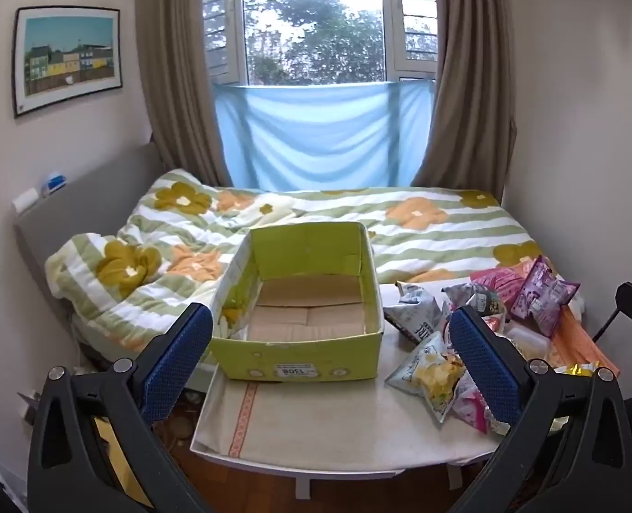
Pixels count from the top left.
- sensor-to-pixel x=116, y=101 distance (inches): 42
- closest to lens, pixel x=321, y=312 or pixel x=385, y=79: pixel x=321, y=312
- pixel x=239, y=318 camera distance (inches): 19
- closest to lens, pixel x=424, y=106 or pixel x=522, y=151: pixel x=522, y=151
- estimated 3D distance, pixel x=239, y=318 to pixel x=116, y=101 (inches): 58
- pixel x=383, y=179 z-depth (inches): 67
